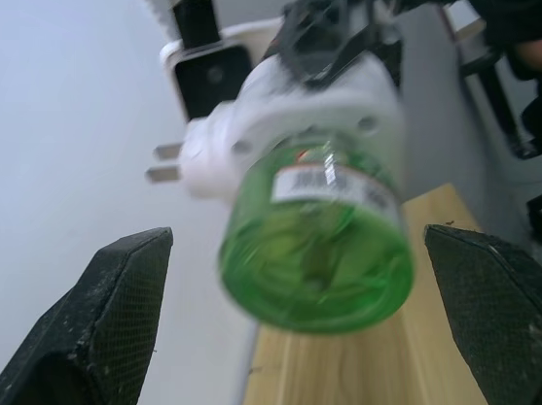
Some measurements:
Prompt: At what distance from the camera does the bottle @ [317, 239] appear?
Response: 8.9 cm from the camera.

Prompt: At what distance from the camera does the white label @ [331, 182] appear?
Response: Maybe 8.9 cm.

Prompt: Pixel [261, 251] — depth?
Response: Roughly 9.1 cm.

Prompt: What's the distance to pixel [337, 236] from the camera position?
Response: Approximately 8.9 cm.

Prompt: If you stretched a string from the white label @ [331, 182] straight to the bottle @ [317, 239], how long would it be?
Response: Close to 1.4 cm.

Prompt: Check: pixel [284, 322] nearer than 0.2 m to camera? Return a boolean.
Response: true

